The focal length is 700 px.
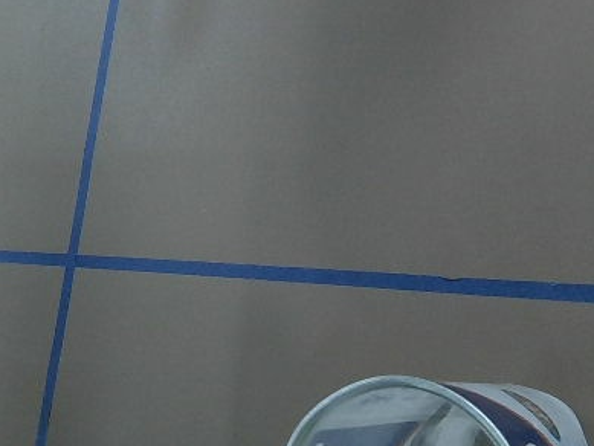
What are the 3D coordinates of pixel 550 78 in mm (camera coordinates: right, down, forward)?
(150, -85, 417)

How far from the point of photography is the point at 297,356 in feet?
1.487

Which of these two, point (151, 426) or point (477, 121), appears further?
point (151, 426)

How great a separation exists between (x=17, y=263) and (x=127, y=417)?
0.174 meters

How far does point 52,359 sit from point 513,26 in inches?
16.15

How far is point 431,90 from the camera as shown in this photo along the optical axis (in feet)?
1.478

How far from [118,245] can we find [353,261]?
0.196m

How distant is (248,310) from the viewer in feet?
1.567

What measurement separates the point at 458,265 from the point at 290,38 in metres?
0.206

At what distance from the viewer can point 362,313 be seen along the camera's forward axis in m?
0.439

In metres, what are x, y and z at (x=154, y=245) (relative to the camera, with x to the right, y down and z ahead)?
(-0.105, 0.017, 0.526)

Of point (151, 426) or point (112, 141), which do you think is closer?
point (151, 426)

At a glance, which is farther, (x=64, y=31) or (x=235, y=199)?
(x=64, y=31)

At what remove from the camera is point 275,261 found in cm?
47.6

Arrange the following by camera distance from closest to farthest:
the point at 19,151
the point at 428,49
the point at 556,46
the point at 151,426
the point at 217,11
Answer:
the point at 556,46 → the point at 428,49 → the point at 151,426 → the point at 217,11 → the point at 19,151

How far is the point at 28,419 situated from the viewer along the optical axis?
547 millimetres

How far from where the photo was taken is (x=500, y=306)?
40.1cm

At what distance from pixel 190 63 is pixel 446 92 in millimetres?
207

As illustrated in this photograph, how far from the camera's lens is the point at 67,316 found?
21.65 inches

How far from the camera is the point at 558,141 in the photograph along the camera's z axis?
0.406 metres

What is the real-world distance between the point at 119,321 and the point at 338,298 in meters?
0.178

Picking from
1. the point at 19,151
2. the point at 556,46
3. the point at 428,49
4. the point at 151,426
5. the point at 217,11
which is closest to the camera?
the point at 556,46

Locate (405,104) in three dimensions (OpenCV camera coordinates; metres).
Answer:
(0.070, -0.076, 0.457)
